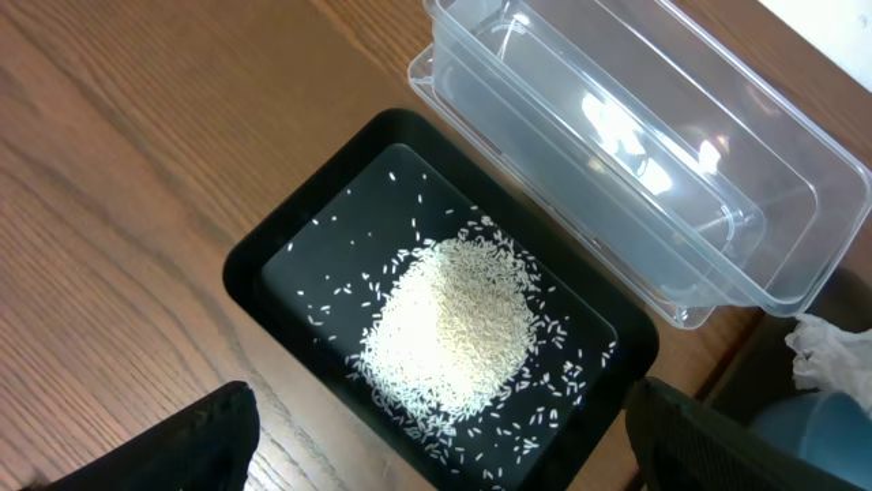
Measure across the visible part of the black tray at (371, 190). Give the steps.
Real size ≈ 28.4 cm
Edge pixels: (306, 183), (591, 449)
Size in pixels = sqrt((591 - 306)^2 + (449 - 183)^2) = 390 px
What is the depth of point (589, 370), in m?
0.346
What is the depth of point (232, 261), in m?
0.309
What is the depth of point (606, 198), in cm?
30.8
